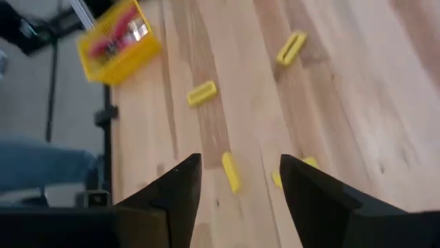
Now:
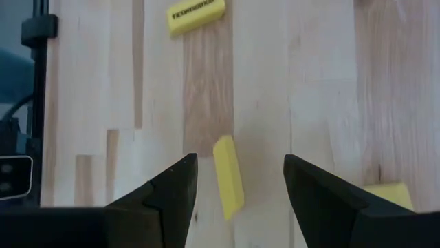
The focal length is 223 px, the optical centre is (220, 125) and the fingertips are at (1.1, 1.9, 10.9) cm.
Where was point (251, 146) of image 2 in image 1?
[241, 155]
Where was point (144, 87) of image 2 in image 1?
[177, 136]
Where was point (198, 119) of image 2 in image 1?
[211, 148]
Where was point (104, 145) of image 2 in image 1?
[155, 174]
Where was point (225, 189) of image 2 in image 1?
[231, 177]
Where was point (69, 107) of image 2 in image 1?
[129, 157]
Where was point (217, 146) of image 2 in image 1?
[223, 158]
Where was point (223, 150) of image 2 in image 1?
[227, 160]
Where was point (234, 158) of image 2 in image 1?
[233, 162]
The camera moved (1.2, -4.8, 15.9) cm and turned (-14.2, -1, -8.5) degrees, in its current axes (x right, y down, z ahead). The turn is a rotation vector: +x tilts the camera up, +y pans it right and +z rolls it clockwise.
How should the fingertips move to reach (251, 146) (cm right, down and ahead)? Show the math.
Match in image 1: (241, 155)
Lens distortion: small
Corrected for the turn = (241, 155) rotated by (14.2, 1, 8.5) degrees = (244, 103)
Disparity in y = 103 - 146 = -43 px
Pixels from centre = 103 - 125 = -22 px
Depth = (focal length * move down - pixels from centre * move ahead) / disparity = (223 * (-4.8) - (-22) * 15.9) / (-43) = (-1070.4 - (-349.8)) / (-43) = -720.6 / (-43) = 16.8 cm
Right of the camera = (x - centre x) * depth / focal length = (251 - 220) * 16.8 / 223 = 2.3 cm
Down from the camera = (y - centre y) * depth / focal length = (146 - 125) * 16.8 / 223 = 1.6 cm
Offset = (right, down, depth) - fingertips = (2.3, 1.6, 16.8) - (1.1, 1.9, 10.9) = (1.2, -0.3, 5.9) cm
Between the fingers? no
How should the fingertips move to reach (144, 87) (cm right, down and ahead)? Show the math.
Match in image 1: (177, 136)
Lens distortion: small
Corrected for the turn = (177, 136) rotated by (14.2, 1, 8.5) degrees = (183, 74)
Disparity in x = 183 - 144 = 39 px
Pixels from centre = 183 - 220 = -37 px
Depth = (focal length * move right - pixels from centre * move ahead) / disparity = (223 * 1.2 - (-37) * 15.9) / 39 = (267.6 - (-588.3)) / 39 = 855.9 / 39 = 21.9 cm
Right of the camera = (x - centre x) * depth / focal length = (144 - 220) * 21.9 / 223 = -7.5 cm
Down from the camera = (y - centre y) * depth / focal length = (87 - 125) * 21.9 / 223 = -3.7 cm
Offset = (right, down, depth) - fingertips = (-7.5, -3.7, 21.9) - (1.1, 1.9, 10.9) = (-8.6, -5.6, 11.0) cm
Between the fingers? no
